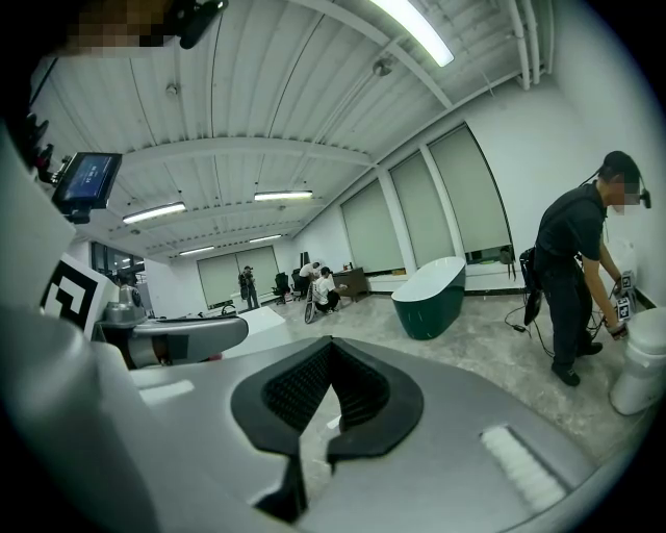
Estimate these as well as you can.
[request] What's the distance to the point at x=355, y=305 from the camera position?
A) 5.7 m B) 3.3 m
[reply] B
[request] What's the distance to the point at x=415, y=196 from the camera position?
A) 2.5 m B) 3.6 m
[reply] A
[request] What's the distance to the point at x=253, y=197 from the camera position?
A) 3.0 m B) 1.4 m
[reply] A
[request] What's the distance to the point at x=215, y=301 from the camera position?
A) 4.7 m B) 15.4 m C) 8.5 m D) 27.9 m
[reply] A
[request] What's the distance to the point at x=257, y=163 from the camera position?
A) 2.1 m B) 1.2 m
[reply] A
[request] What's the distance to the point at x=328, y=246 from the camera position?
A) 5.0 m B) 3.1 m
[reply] A
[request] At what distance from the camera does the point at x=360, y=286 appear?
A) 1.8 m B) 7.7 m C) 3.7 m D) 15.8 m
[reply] C
